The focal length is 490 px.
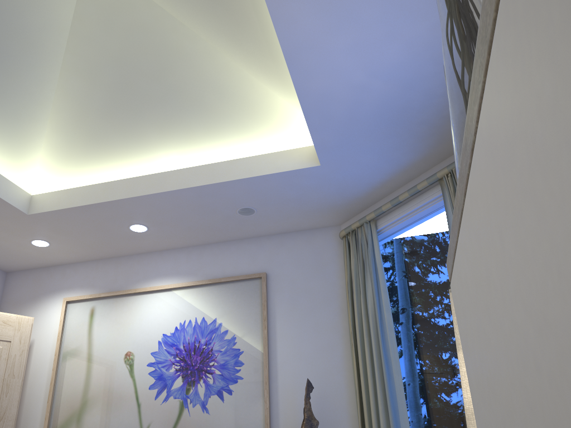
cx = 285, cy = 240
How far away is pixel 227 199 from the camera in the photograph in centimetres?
323

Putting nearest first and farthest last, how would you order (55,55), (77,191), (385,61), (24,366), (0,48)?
(385,61)
(0,48)
(55,55)
(77,191)
(24,366)

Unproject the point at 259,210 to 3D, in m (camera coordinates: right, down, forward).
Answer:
(-0.18, -0.21, 3.37)

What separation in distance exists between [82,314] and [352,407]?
2197 millimetres

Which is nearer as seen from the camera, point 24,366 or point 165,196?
point 165,196

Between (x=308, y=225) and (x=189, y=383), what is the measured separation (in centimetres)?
139

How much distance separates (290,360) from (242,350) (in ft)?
1.14

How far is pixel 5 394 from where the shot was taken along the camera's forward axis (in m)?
3.49

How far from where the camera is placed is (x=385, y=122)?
8.39 ft

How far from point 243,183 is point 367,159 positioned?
760 millimetres

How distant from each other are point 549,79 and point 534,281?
4.0 inches

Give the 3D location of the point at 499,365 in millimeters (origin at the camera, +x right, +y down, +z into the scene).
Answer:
(158, 92, 365)

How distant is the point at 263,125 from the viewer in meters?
3.05

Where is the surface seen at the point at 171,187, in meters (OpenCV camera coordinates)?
(-0.72, -0.33, 3.10)

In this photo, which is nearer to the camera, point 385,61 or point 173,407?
point 385,61

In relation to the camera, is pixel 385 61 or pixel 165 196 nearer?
pixel 385 61

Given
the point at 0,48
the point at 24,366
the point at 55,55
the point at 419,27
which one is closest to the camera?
the point at 419,27

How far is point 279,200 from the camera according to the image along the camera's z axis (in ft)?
10.7

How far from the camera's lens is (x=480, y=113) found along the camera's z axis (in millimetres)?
309

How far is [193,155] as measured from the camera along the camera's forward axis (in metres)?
3.21

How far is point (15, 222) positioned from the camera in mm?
3396

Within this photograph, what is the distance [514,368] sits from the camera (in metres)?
0.32

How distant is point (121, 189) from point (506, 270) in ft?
10.3
